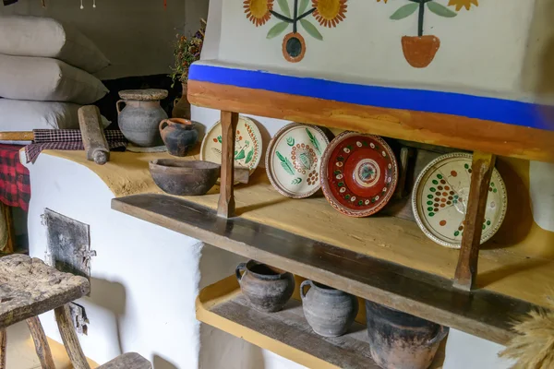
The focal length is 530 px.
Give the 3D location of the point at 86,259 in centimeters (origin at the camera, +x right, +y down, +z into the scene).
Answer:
(-72, 28, 201)

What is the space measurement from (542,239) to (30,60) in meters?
2.15

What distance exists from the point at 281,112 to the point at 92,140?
94cm

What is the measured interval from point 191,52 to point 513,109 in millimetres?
1562

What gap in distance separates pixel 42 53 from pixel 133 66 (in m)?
0.68

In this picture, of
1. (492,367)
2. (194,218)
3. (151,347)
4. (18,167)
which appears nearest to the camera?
(492,367)

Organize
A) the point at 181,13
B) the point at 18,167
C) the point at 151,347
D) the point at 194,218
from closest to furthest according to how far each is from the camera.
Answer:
1. the point at 194,218
2. the point at 151,347
3. the point at 18,167
4. the point at 181,13

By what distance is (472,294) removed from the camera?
1.21 metres

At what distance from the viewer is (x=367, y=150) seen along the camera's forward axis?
1.61 meters

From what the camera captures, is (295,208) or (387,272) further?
(295,208)

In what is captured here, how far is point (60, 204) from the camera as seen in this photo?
2.07 metres

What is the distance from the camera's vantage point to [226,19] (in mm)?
1479

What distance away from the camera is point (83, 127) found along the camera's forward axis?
2111 mm

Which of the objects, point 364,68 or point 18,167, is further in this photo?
point 18,167

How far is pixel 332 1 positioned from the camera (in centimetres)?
128

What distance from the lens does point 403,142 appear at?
1.58 meters

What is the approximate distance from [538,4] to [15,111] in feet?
6.92

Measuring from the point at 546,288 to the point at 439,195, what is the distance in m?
0.36

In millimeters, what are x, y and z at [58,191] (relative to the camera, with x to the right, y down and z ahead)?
(-847, 27, 2064)

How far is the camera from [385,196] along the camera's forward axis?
1.56m

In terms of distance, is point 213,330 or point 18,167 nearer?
point 213,330

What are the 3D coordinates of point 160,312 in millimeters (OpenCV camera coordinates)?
(-405, 443, 1845)

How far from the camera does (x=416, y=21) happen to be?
1.18 metres
